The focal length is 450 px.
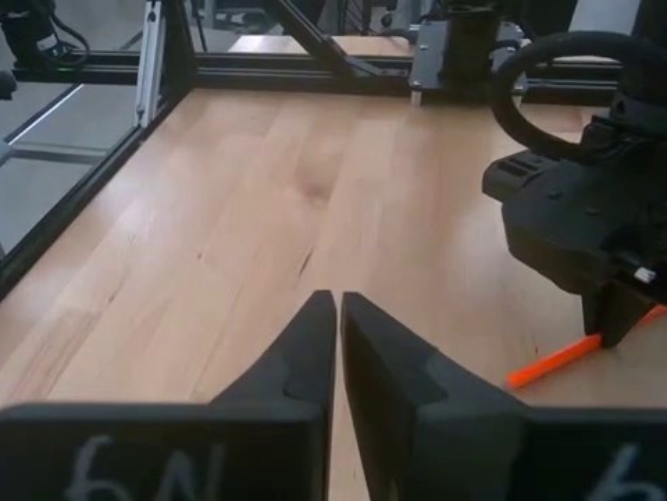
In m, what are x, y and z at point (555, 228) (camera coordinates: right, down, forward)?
(0.101, -0.010, 0.216)

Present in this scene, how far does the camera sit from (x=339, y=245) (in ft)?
1.223

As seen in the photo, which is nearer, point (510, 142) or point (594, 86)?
point (510, 142)

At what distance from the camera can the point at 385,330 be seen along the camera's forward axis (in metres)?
0.087

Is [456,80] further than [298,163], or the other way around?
[456,80]

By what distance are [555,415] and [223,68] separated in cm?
64.4

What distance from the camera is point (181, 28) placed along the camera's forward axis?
22.01 inches

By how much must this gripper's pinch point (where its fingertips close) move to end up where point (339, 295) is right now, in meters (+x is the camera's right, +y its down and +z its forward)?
(0.003, 0.015, 0.225)

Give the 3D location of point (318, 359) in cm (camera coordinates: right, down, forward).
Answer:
(-0.3, 1.8, 7.3)

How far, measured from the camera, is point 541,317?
1.039 ft

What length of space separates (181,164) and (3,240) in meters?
0.187

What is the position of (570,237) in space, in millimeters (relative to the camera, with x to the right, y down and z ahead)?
(105, -6, 211)

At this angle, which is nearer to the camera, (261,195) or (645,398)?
(645,398)

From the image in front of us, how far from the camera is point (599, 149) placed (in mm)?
230

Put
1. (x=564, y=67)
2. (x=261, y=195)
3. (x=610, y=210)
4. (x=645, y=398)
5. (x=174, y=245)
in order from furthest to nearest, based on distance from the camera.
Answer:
(x=564, y=67) > (x=261, y=195) > (x=174, y=245) > (x=645, y=398) > (x=610, y=210)

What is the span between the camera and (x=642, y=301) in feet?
0.837

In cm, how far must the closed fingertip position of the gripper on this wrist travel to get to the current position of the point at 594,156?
18.7

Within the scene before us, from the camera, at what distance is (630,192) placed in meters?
0.218

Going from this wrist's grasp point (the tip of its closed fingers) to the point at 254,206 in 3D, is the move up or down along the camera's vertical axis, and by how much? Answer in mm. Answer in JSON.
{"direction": "up", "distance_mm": 59}

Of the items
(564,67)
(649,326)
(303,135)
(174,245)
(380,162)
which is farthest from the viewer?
(564,67)

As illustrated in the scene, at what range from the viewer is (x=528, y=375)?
0.930 ft

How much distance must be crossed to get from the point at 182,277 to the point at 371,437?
297 mm

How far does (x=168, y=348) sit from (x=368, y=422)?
0.820 ft

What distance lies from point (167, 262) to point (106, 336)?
3.09 inches

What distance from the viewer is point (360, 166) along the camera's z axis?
17.89 inches

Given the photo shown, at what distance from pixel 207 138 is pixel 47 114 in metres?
2.435

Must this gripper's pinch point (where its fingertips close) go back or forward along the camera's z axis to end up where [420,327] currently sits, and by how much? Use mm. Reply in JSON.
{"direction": "forward", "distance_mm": 203}
